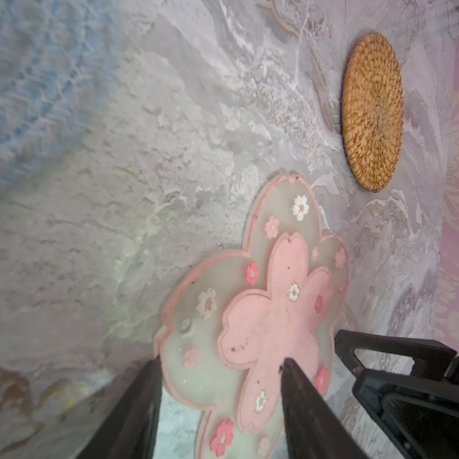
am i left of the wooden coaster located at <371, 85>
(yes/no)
Yes

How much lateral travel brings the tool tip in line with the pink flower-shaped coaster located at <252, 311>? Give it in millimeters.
right: 16

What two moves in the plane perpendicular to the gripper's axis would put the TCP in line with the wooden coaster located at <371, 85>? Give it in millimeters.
right: 111 and up: 89

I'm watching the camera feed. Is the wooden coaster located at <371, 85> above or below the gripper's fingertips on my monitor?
Above

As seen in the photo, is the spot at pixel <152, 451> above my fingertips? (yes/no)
No

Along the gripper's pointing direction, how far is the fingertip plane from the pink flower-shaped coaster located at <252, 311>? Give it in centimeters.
3.6

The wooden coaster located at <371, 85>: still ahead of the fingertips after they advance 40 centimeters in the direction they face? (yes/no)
No

